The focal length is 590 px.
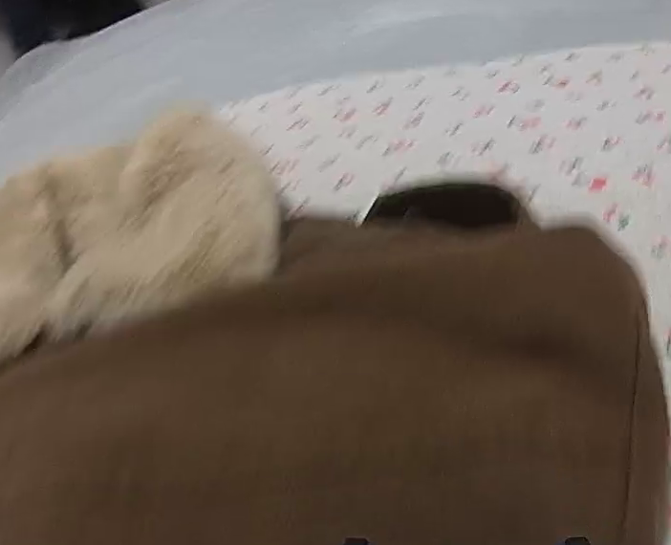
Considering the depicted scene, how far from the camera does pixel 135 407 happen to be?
200mm

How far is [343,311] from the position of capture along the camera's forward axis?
0.630ft

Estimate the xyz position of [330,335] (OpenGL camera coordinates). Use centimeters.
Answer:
(-0.2, -2.0, -18.9)

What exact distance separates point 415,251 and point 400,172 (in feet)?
0.501

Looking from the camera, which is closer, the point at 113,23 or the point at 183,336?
the point at 183,336

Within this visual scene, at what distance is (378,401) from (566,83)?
31.0 cm

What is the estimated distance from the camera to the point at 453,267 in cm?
18.2

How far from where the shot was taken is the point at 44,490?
188mm

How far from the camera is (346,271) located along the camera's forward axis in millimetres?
200

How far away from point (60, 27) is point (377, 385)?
7.336 ft

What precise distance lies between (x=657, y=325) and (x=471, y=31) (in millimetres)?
391

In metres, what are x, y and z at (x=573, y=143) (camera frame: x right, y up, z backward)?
(0.132, 0.079, -0.318)

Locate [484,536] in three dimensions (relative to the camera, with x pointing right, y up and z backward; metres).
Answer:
(0.036, -0.065, -0.132)

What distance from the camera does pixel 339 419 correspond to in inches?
6.60

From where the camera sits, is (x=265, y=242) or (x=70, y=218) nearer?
(x=265, y=242)

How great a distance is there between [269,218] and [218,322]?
0.222 feet

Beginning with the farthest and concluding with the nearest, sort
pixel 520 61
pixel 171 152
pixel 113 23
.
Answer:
pixel 113 23, pixel 520 61, pixel 171 152

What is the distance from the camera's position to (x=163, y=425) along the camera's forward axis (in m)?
0.189

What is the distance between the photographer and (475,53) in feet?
1.514

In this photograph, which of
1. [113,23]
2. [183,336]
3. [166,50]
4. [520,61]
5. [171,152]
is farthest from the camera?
[113,23]

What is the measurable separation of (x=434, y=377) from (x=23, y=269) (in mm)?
257

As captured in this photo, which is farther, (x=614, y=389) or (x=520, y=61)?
(x=520, y=61)

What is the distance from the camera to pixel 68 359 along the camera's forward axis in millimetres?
236
